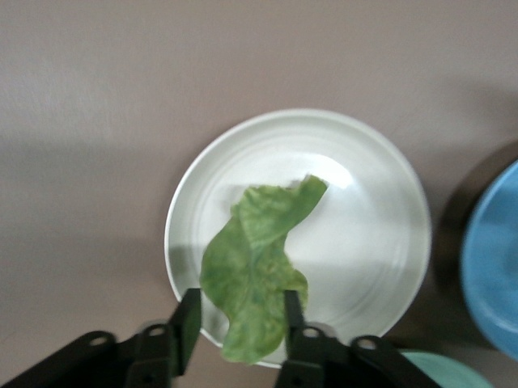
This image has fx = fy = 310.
**Please give the three-axis offset from the jaws to the plate at <363, 243>. Measure in inches.**
3.6 in to the right, 0.7 in up and 3.5 in forward in the gripper frame.

**If the end effector wanted to touch the leaf at <255, 271>, how should it shift along each of its own axes, in inches?**
It's 0.3 in to the right, 0.5 in up and 1.3 in forward.

